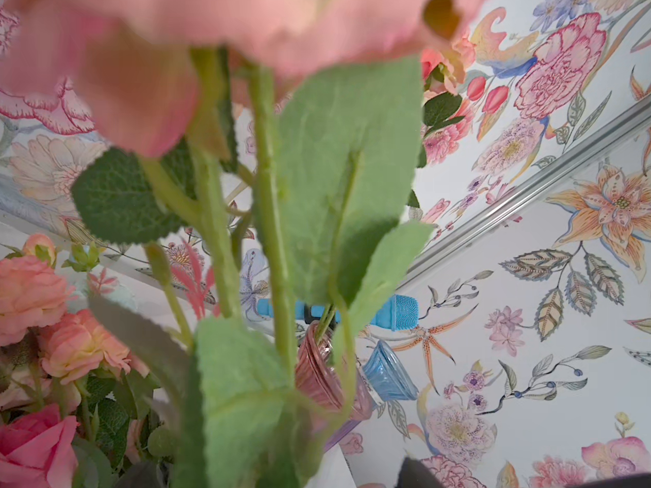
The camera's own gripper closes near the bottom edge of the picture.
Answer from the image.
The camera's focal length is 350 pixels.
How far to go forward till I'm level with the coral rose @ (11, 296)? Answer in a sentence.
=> Along the tool axis, the coral rose @ (11, 296) sits beyond the tool tip by 5 inches.
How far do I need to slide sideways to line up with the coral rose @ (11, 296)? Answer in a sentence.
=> The side-to-side move that centers the gripper on the coral rose @ (11, 296) is 6 inches to the left.
